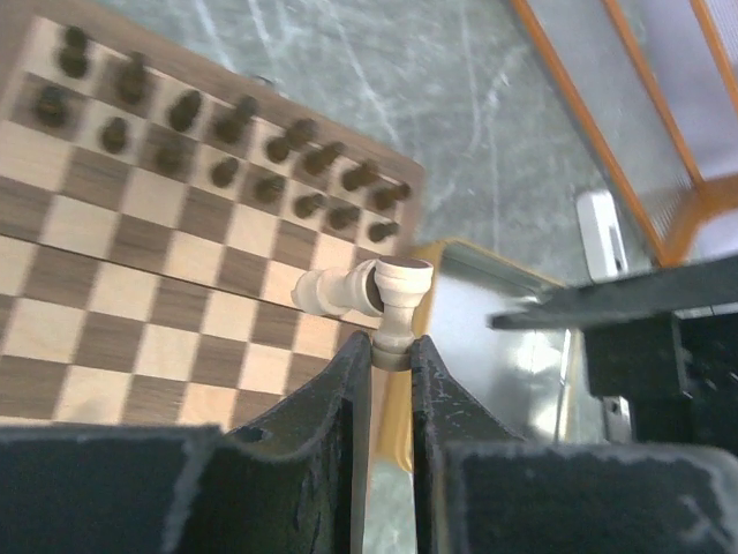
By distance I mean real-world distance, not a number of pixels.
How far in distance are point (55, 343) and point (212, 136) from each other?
0.151 metres

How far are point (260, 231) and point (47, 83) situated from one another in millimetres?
138

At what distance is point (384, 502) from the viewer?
40.1cm

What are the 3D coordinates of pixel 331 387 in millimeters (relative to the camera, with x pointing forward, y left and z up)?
(98, 7, -22)

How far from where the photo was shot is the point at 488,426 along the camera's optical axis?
0.257 ft

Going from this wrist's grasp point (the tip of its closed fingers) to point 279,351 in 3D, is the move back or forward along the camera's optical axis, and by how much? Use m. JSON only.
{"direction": "forward", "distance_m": 0.192}

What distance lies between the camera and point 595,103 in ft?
1.968

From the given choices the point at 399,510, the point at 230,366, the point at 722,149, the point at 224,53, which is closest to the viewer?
the point at 230,366

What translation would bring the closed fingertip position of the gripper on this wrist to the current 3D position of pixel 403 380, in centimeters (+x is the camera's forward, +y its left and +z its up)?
(22.5, -1.8, -5.9)

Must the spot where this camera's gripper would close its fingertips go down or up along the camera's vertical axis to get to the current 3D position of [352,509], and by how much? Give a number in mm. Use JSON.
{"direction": "down", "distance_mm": 23}

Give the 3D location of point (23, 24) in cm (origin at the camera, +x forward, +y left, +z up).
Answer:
(28.4, 18.4, 13.5)

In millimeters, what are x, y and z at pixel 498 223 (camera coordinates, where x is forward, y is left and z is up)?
(496, -132, 54)

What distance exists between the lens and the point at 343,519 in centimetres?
8.0

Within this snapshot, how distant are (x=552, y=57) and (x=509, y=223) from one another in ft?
0.655

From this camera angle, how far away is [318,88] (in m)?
0.402

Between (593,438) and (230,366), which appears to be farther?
(593,438)

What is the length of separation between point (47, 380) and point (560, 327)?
262 millimetres

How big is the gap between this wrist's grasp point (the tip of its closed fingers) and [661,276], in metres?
0.134

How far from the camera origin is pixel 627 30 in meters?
0.621

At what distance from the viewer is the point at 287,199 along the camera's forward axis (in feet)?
1.161

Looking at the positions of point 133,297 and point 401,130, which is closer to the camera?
point 133,297

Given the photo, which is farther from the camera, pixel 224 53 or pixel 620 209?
pixel 620 209

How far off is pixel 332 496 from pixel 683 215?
2.494ft

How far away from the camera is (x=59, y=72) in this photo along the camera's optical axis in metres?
0.290

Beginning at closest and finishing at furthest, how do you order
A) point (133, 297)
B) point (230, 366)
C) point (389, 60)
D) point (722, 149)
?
point (133, 297)
point (230, 366)
point (389, 60)
point (722, 149)

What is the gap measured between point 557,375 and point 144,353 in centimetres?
40.5

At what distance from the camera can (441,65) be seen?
1.550 feet
